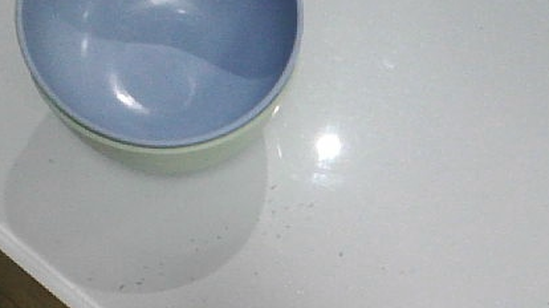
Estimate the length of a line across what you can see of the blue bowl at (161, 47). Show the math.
Actual span ≈ 12.8 cm
Edges: (21, 47), (296, 47)
Span in the image = 296 - 21 = 275 px
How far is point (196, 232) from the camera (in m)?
0.349
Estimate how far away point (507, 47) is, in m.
0.408
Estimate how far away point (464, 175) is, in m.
0.370
